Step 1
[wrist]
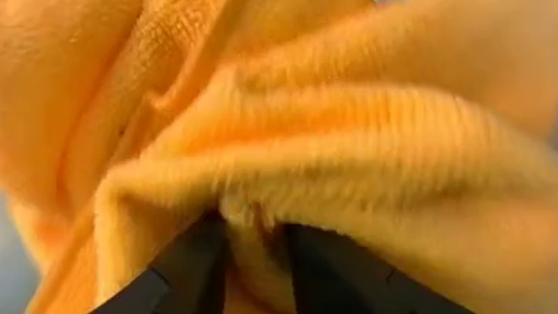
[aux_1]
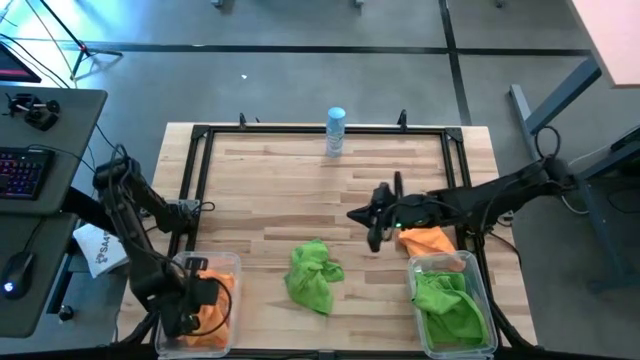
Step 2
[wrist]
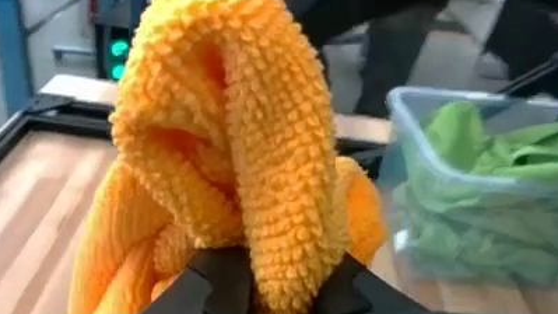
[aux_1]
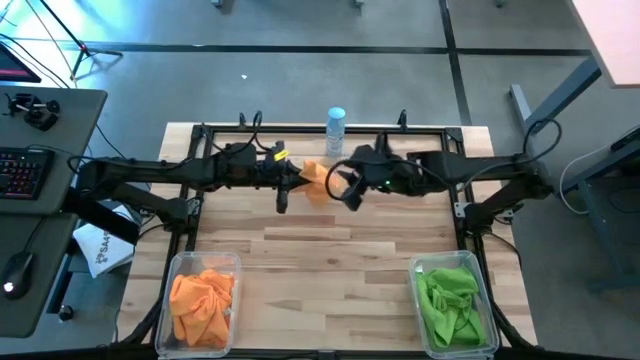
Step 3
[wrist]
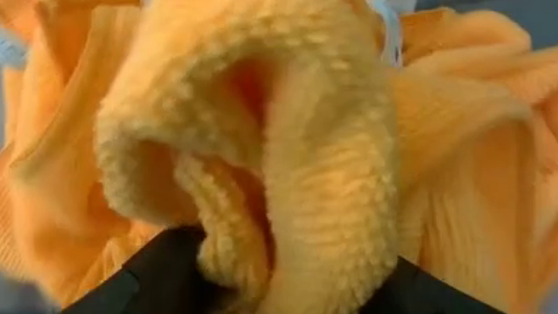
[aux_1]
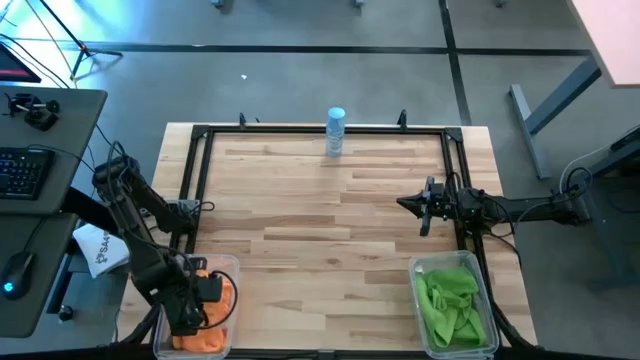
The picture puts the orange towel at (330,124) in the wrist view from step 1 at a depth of 3.7 inches.
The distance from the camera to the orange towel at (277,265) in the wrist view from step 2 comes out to 3.0 inches.
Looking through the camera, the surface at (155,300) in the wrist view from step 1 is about 2.4 inches away.
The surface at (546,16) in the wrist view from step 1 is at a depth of 4.7 inches.
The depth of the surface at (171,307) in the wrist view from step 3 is 2.5 inches.
